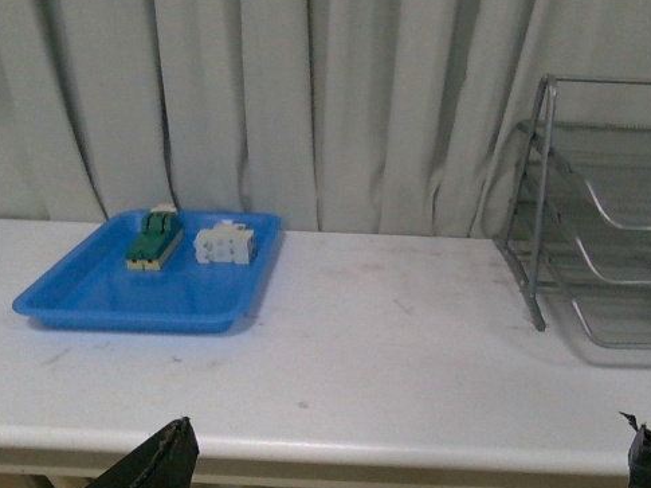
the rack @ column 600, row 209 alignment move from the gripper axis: 211 millimeters to the right; 90 millimeters down.
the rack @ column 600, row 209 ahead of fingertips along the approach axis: 384 millimeters.
